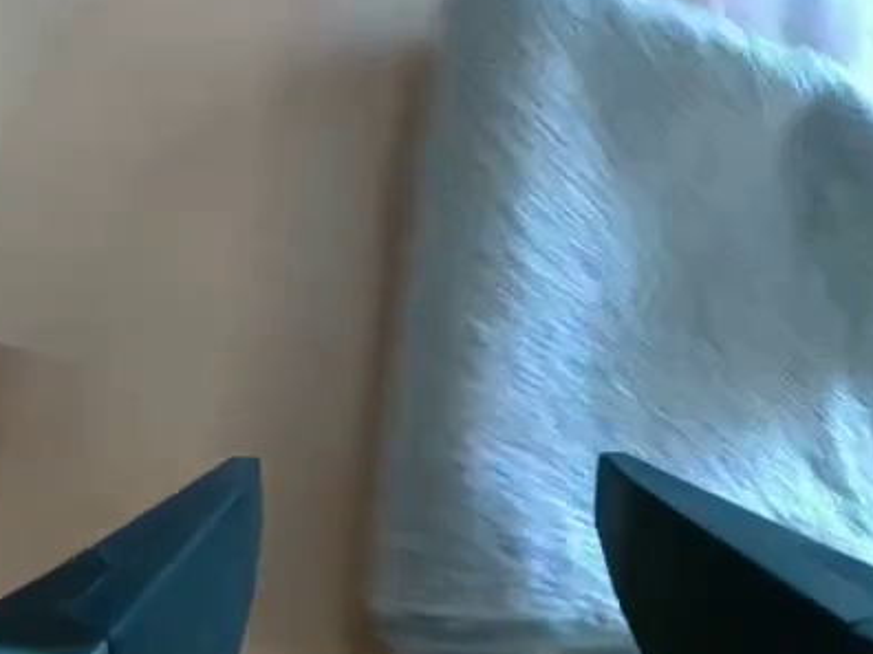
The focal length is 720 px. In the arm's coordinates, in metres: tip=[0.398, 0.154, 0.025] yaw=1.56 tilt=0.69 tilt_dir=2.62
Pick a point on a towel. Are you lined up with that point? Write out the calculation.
Towel: at (691, 219)
Spot straight below the gripper: (352, 496)
Error right in the image ≈ 0.069 m
Error up in the image ≈ 0.060 m
Image right, in the arm's axes = (cos(yaw), sin(yaw)) = (cos(1.56), sin(1.56)) = (0.011, 1.000)
Image up, in the arm's axes = (-sin(yaw), cos(yaw)) = (-1.000, 0.011)
Move = error right * image right + error up * image up = 0.069 * (0.011, 1.000) + 0.060 * (-1.000, 0.011) = (-0.059, 0.070) m
Target = tip + move = (0.398, 0.154) + (-0.059, 0.070) = (0.339, 0.224) m
Distance to move = sqrt((-0.059)^2 + 0.070^2) = 0.092 m
Lined up (within 0.02 m)? 0.092 >= 0.02, so no
